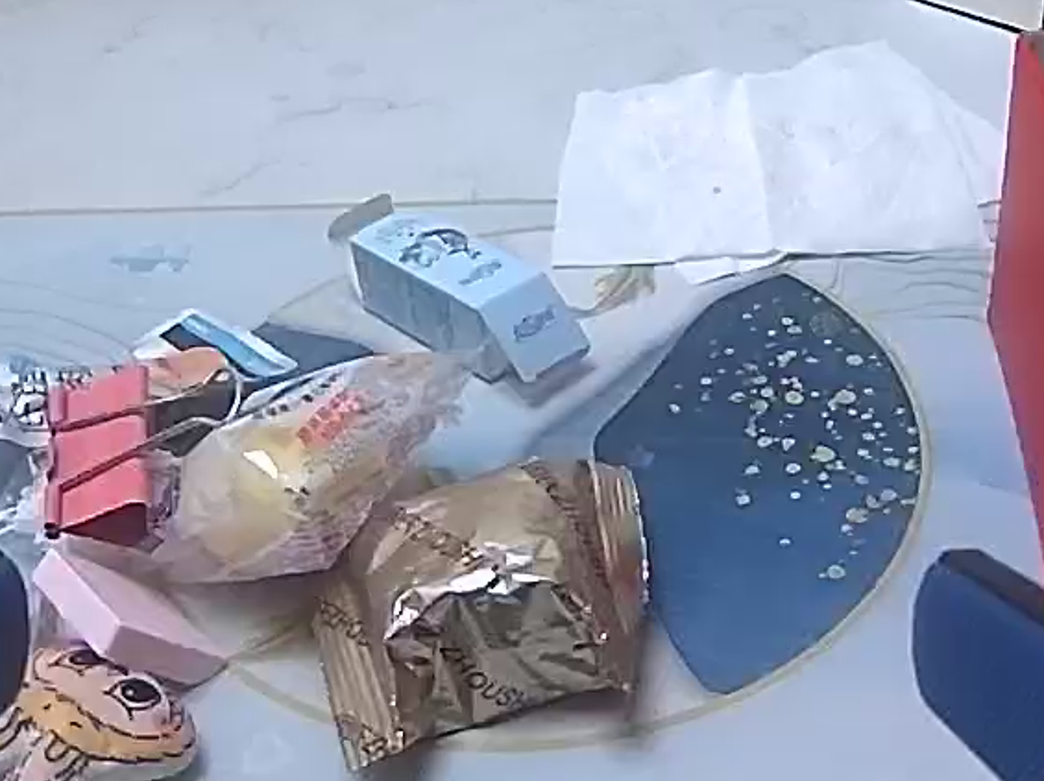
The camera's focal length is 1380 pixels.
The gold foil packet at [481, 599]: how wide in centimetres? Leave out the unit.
6.2
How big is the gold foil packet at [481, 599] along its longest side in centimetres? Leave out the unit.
8.9
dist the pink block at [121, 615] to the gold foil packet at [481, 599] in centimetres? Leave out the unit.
9.7
